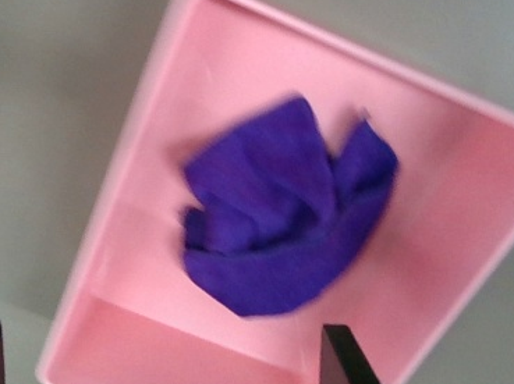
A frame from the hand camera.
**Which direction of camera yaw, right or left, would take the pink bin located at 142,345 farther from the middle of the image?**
Right.

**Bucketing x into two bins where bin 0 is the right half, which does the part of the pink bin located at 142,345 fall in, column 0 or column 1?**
Column 1.

